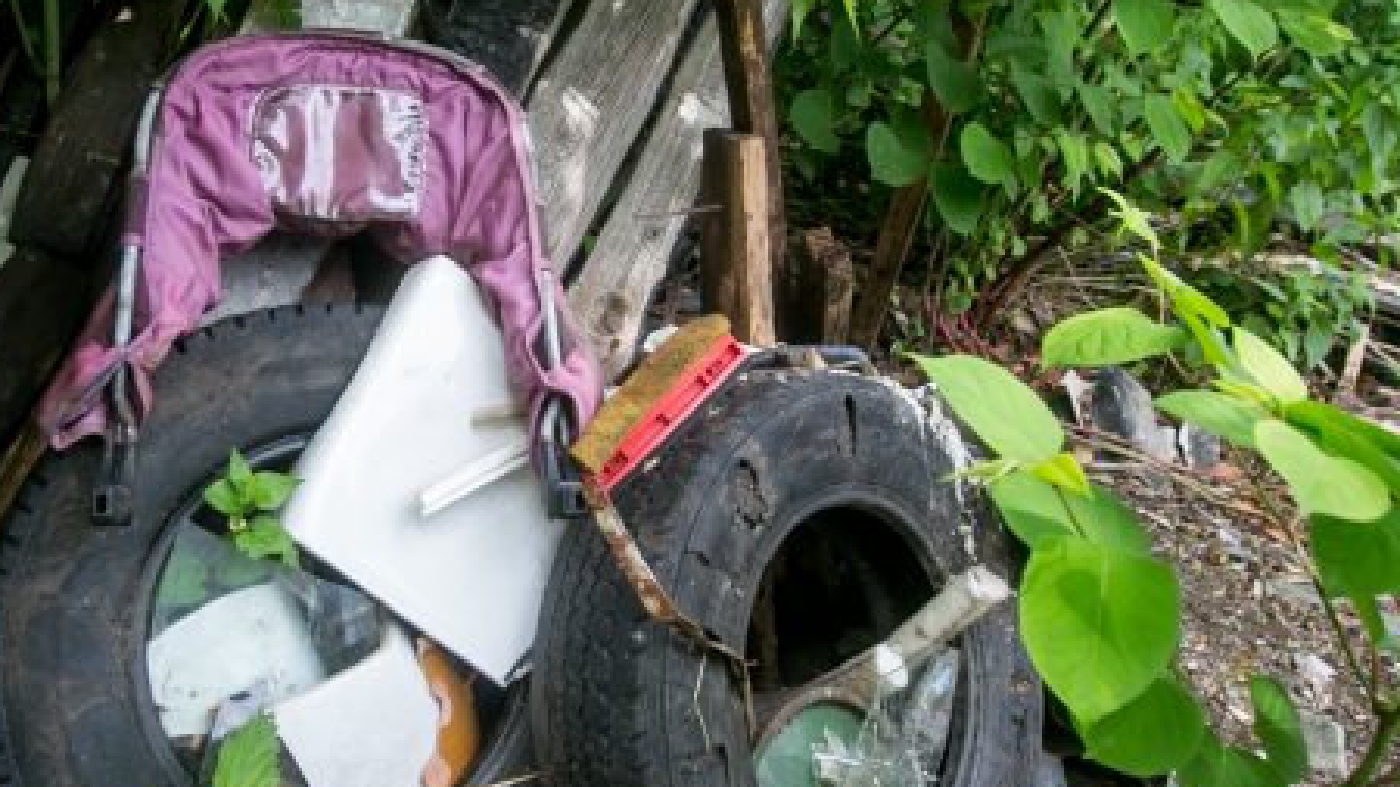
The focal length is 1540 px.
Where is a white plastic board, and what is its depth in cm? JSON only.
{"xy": [415, 452], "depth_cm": 135.5}
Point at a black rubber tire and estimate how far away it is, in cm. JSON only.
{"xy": [104, 704], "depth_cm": 125.9}
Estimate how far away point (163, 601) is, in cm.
133.2
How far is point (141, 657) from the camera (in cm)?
128.5
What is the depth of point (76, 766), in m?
1.240
